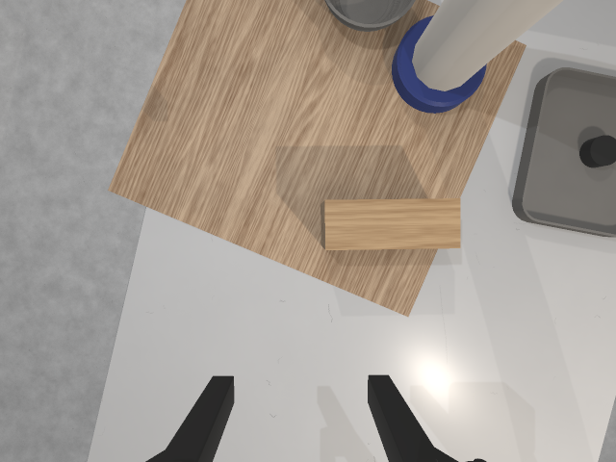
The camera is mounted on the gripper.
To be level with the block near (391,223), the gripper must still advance 4.6 inches.
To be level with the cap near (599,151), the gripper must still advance 6.4 inches.
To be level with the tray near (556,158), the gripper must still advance 6.8 inches.
